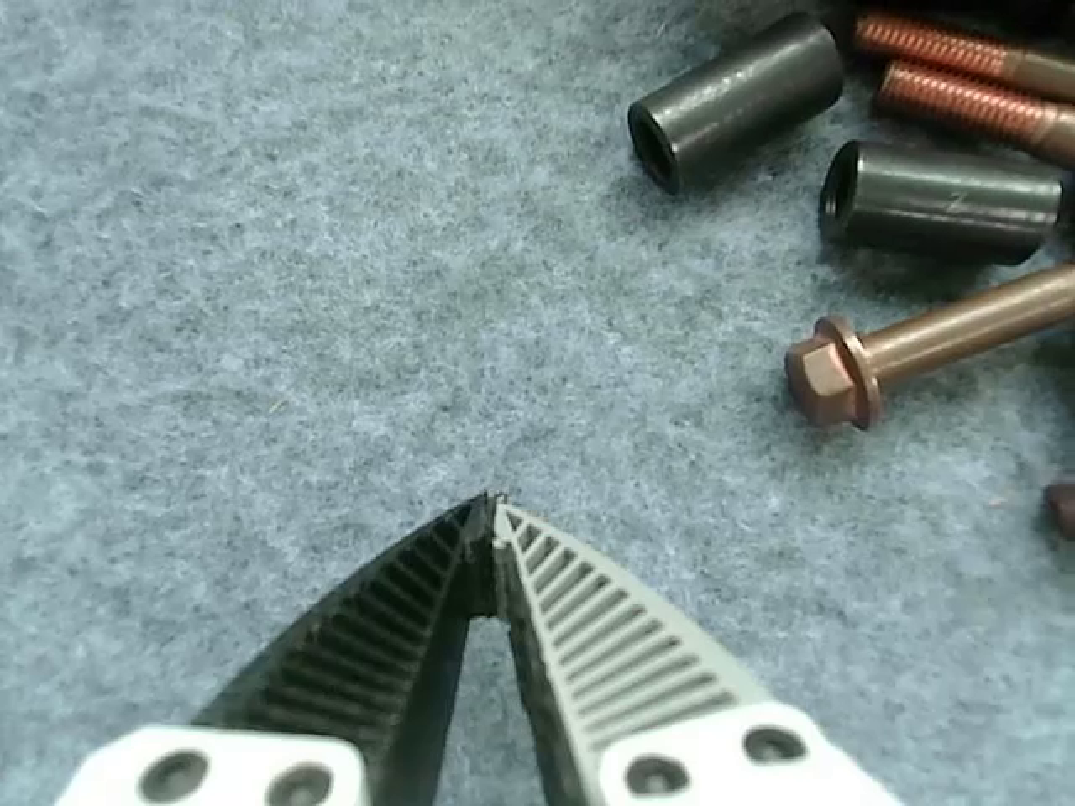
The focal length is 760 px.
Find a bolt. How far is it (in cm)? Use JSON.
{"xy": [924, 345], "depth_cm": 12.6}
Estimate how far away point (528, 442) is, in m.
0.14
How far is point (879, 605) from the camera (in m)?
0.14
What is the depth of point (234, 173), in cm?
14.6
